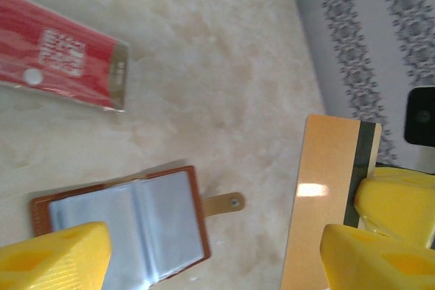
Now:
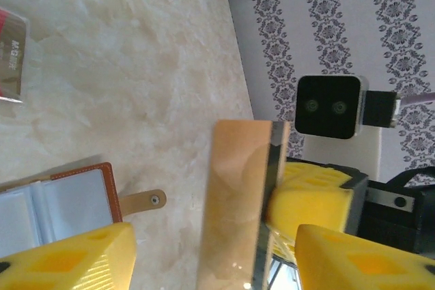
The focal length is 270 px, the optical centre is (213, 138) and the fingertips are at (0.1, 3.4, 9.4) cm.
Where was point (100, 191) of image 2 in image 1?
[185, 191]
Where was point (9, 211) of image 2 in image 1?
[115, 203]
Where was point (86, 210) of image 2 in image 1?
[174, 208]
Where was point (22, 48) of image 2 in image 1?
[125, 68]
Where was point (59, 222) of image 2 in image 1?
[153, 217]
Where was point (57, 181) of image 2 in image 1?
[151, 180]
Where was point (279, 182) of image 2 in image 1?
[369, 175]
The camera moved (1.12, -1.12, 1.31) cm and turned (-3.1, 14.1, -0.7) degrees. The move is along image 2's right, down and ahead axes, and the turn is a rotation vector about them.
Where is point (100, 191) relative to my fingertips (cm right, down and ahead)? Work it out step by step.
Match in image 1: (185, 191)
Lens distortion: small, but there's too little parallax to triangulate reliably
Depth ≈ 26.5 cm
Right of the camera = (x − centre x) × depth / focal length = (100 − 213) × 26.5 / 270 = -11.1 cm
Down from the camera = (y − centre y) × depth / focal length = (191 − 138) × 26.5 / 270 = 5.2 cm
From the fingertips = (right, down, depth) − fingertips = (-11.1, 5.2, 26.5) − (0.1, 3.4, 9.4) = (-11.2, 1.8, 17.1) cm
If I closed now, would that point be between the fingertips? no
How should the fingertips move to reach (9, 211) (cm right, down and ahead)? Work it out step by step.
Match in image 1: (115, 203)
Lens distortion: small, but there's too little parallax to triangulate reliably
Depth ≈ 19.8 cm
Right of the camera ≈ -15.2 cm
Down from the camera ≈ 5.4 cm
From the fingertips = (right, down, depth) − fingertips = (-15.2, 5.4, 19.8) − (0.1, 3.4, 9.4) = (-15.3, 2.0, 10.4) cm
If I closed now, would that point be between the fingertips? no
